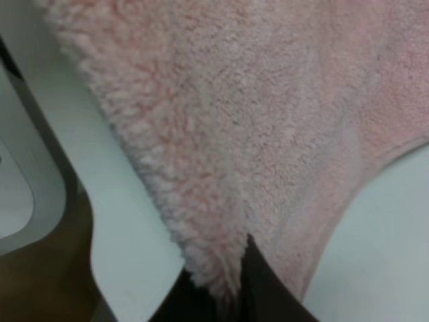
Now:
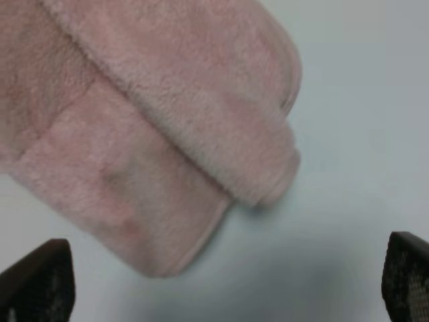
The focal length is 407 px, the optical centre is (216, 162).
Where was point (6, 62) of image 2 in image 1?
out of view
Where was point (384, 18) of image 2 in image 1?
out of view
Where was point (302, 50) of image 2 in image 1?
out of view
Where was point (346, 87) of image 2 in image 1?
out of view
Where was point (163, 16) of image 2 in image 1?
out of view
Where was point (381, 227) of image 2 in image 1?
out of view
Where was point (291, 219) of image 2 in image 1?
out of view
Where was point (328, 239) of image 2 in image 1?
out of view
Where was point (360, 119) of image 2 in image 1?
out of view
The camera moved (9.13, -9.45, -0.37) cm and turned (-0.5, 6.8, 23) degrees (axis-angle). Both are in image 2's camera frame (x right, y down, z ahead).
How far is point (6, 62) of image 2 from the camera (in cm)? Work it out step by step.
In image 1: out of view, so can't triangulate
Depth by eye ≈ 18.2 cm
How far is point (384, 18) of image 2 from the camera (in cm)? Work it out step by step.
In image 1: out of view, so can't triangulate
Depth by eye ≈ 25.1 cm
